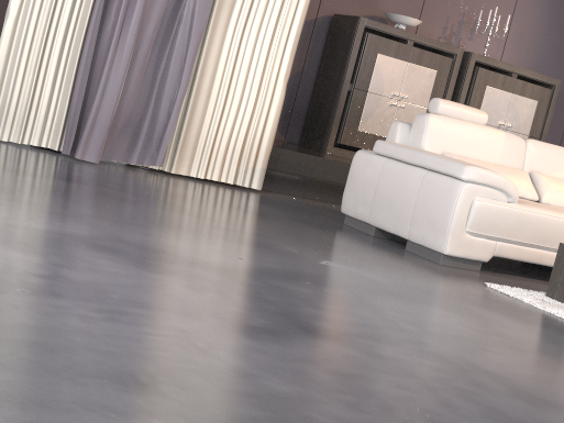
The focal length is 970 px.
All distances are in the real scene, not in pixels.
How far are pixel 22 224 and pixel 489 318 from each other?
5.97 ft

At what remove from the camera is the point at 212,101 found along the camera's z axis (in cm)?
599

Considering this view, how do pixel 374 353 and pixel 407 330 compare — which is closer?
pixel 374 353

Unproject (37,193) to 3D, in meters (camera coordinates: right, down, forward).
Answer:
(-0.99, -0.07, 3.91)

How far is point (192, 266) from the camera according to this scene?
329 cm

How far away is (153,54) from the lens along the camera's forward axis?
18.5 ft

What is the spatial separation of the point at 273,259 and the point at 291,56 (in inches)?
104

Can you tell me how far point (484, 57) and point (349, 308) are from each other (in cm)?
523

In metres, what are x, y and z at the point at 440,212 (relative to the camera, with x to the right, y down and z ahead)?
(0.80, 0.00, 5.07)

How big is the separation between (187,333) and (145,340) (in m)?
0.18

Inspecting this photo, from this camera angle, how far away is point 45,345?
2025 millimetres

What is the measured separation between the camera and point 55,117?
18.0 ft

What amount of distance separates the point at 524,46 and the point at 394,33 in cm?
183

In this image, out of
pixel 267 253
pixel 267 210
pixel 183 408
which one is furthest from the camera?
pixel 267 210

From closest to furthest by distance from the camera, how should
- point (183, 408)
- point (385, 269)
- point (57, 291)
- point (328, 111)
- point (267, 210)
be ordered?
point (183, 408), point (57, 291), point (385, 269), point (267, 210), point (328, 111)

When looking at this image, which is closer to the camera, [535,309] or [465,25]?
[535,309]

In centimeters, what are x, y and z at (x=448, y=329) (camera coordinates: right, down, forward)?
(56, 40, 341)

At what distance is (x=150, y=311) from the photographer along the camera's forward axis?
2536mm

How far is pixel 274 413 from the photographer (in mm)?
2006

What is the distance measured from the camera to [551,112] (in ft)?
28.2

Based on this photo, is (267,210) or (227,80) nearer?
(267,210)

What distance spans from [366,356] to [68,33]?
338 centimetres

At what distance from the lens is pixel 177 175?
6043 mm
